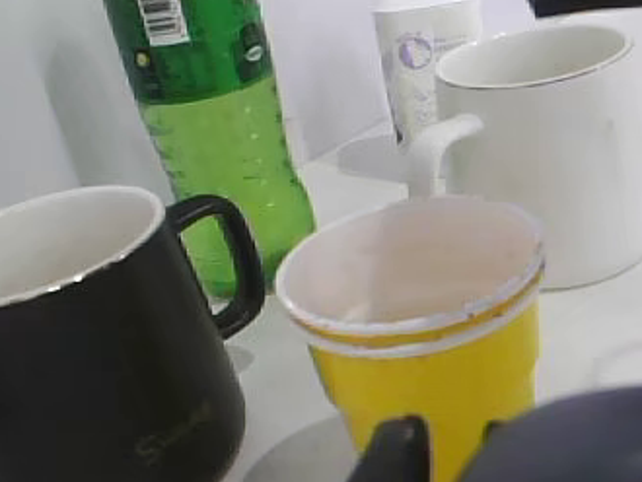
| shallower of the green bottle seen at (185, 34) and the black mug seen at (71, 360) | black mug |
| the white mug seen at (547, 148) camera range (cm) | 36.6 |
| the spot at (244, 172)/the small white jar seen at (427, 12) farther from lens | small white jar seen at (427, 12) |
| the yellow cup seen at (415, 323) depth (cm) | 22.9 |
